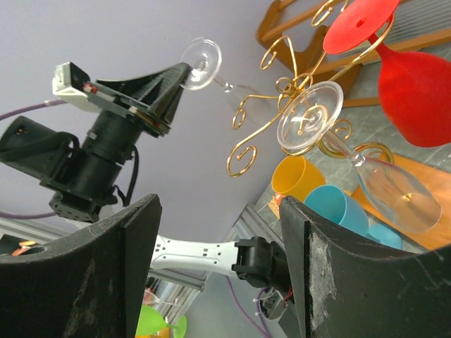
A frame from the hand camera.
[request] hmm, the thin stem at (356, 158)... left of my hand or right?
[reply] Right, I think.
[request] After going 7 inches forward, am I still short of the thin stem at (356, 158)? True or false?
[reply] False.
